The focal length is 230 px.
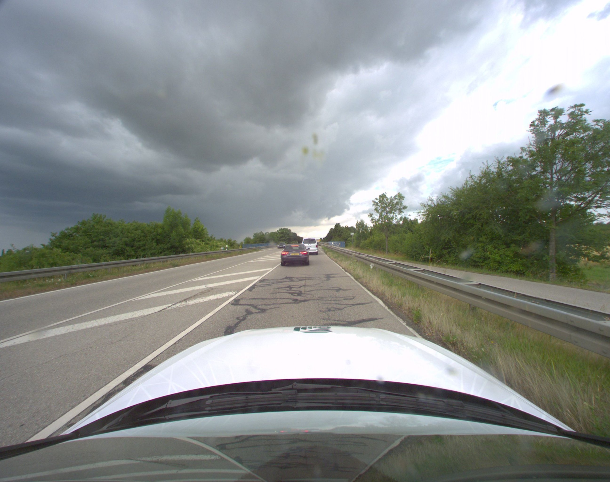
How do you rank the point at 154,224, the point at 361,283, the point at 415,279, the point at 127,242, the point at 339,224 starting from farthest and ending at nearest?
the point at 339,224, the point at 154,224, the point at 127,242, the point at 361,283, the point at 415,279

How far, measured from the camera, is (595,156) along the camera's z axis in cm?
717

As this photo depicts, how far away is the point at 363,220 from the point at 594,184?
3000 cm

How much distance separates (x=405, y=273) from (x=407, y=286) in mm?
335

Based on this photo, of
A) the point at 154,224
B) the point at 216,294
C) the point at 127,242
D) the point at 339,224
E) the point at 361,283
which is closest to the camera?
the point at 216,294

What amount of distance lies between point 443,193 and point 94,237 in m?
25.8

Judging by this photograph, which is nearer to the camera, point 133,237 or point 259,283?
point 259,283

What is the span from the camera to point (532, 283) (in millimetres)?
7325

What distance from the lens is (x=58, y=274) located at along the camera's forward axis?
871cm

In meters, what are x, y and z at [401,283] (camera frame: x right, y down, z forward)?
(2.68, 1.26, 6.63)

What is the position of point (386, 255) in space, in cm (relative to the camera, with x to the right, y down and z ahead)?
(728, 144, 2163)

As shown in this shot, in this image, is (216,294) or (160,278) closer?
(216,294)

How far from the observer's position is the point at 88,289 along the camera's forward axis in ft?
26.3

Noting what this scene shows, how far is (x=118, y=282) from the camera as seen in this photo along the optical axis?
31.6 ft

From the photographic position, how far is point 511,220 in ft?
32.9

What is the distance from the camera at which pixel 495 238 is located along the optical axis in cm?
1075

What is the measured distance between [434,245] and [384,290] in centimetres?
1034

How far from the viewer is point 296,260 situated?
45.4ft

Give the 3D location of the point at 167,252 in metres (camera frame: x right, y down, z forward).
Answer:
(-13.24, 1.18, 21.27)

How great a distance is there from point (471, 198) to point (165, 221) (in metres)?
24.3

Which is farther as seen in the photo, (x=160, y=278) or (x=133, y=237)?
(x=133, y=237)

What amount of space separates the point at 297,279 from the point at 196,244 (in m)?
23.7

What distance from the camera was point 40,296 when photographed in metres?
7.07
